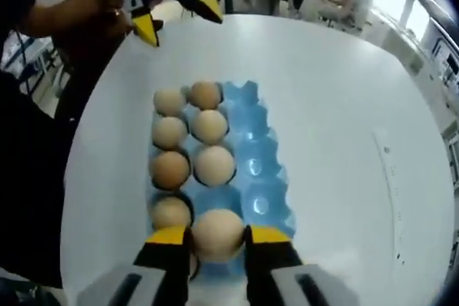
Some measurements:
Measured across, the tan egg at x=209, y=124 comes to 3.7 centimetres.
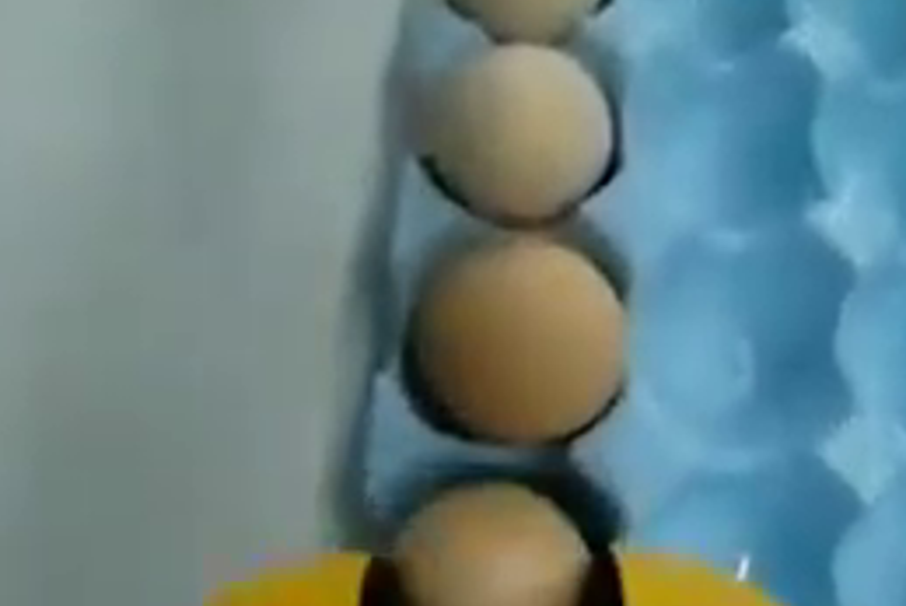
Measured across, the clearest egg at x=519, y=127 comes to 3.7 centimetres.
